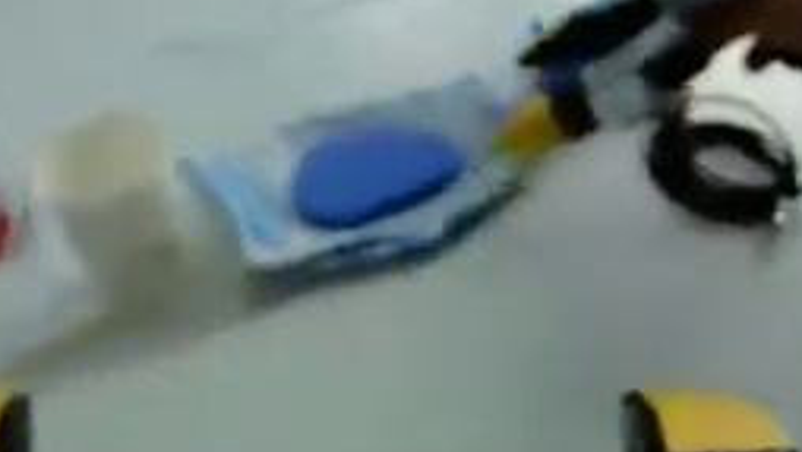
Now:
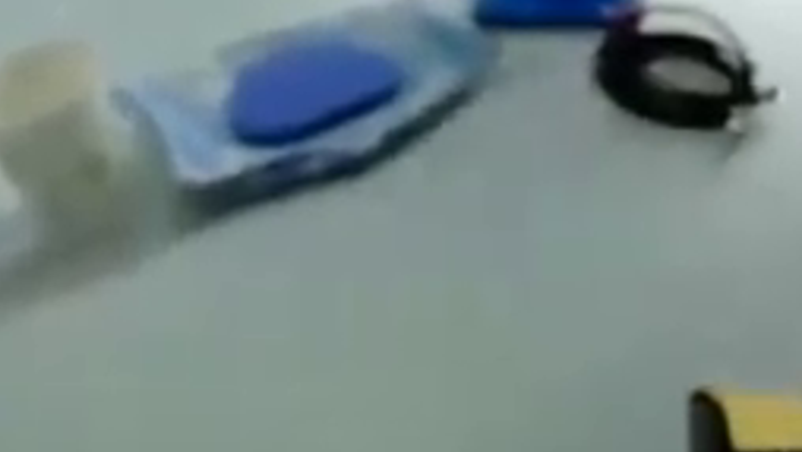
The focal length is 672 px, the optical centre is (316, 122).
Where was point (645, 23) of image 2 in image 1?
[694, 113]
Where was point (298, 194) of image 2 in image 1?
[361, 279]
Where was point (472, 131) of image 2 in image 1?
[530, 220]
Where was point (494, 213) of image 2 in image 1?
[553, 304]
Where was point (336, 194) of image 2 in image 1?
[396, 280]
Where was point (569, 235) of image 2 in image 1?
[625, 328]
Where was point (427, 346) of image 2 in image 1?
[492, 435]
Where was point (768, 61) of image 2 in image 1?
out of view
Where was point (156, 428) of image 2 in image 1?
out of view
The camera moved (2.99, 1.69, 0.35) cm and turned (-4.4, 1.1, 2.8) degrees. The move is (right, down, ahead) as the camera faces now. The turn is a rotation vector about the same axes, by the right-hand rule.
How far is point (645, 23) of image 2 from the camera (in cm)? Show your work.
Match in image 1: (694, 113)
Lens distortion: too large to triangulate
Depth by eye: about 44.6 cm
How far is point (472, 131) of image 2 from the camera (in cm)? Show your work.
Match in image 1: (530, 220)
Lens distortion: too large to triangulate
Depth by eye: about 37.1 cm
